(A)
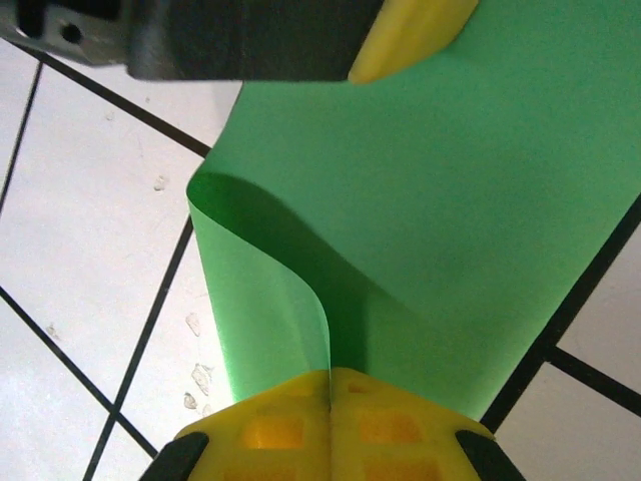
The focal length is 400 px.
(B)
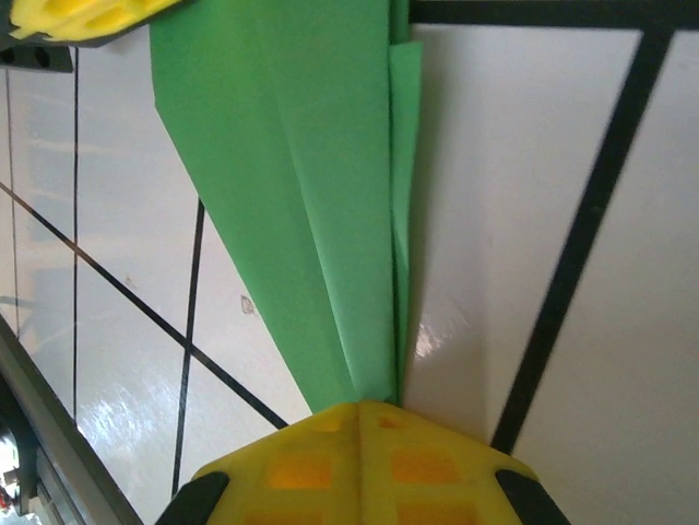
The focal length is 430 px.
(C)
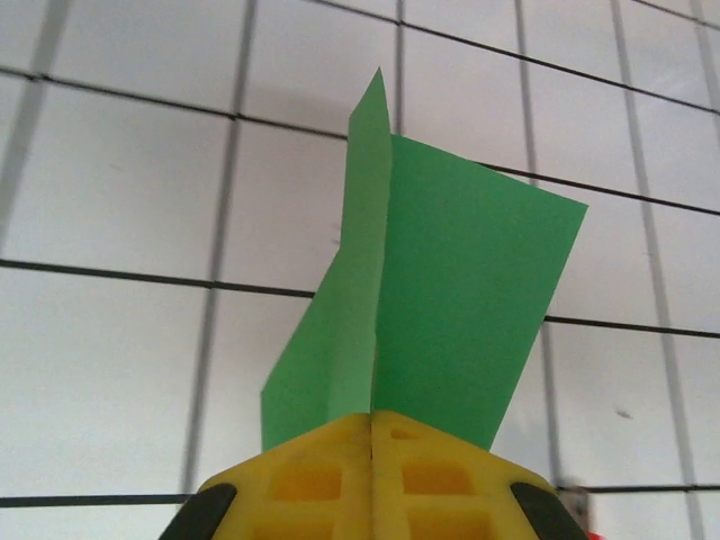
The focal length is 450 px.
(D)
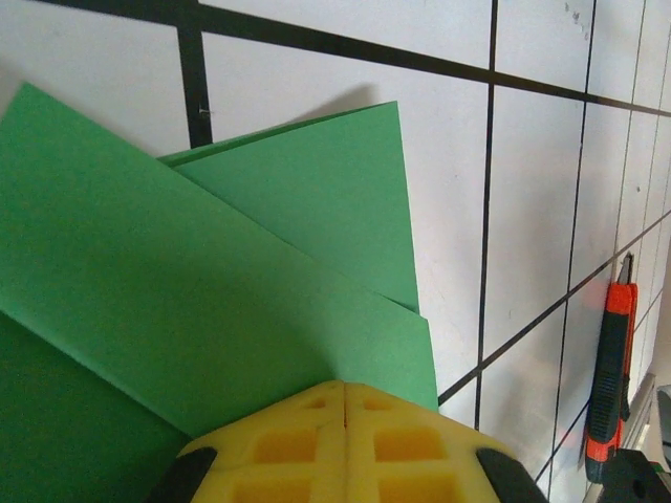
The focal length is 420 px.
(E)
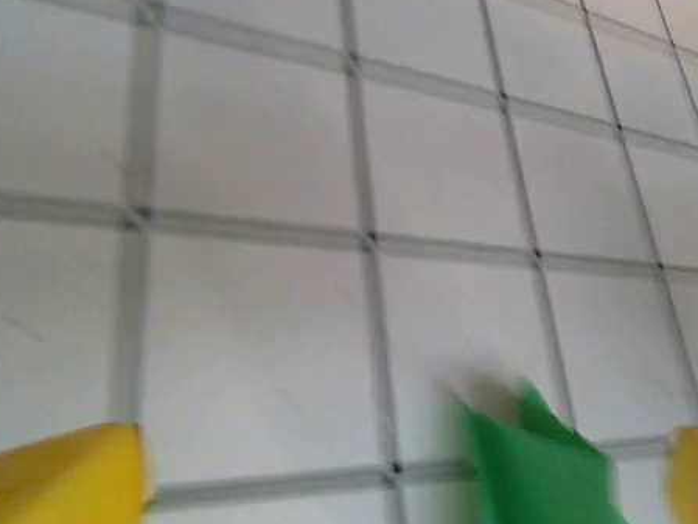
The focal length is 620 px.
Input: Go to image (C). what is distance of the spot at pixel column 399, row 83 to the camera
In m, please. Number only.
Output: 0.296
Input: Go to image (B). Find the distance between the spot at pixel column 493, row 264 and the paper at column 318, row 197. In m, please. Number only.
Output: 0.038
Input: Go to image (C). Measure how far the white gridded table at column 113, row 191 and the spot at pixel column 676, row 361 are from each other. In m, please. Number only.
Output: 0.369
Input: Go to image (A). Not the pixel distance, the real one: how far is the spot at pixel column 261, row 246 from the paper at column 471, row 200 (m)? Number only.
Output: 0.056
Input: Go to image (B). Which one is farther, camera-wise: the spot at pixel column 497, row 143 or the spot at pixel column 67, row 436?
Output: spot at pixel column 67, row 436
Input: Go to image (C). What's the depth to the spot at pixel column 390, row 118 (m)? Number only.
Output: 0.287
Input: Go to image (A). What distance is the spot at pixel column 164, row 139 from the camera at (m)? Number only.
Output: 0.130
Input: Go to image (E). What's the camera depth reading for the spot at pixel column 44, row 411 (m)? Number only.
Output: 0.206
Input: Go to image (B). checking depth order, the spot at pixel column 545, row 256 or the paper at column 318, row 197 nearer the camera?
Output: spot at pixel column 545, row 256
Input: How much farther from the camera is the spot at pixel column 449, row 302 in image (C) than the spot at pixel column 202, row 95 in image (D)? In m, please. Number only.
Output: 0.066
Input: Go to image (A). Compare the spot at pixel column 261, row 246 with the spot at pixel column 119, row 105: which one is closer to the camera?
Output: spot at pixel column 261, row 246
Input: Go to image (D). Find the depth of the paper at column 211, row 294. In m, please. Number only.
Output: 0.067
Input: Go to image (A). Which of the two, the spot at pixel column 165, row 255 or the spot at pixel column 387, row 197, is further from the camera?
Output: spot at pixel column 165, row 255
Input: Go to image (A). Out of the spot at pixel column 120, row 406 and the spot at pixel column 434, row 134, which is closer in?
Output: spot at pixel column 434, row 134
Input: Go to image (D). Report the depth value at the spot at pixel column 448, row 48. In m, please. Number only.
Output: 0.110
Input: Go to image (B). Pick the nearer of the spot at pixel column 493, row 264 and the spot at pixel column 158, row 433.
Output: spot at pixel column 493, row 264
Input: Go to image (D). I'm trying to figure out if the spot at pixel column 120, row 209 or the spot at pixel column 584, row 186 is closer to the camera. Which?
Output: spot at pixel column 120, row 209
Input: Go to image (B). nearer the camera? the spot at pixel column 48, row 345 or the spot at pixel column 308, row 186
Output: spot at pixel column 308, row 186
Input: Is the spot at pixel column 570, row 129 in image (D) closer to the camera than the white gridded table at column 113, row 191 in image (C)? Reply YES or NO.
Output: YES
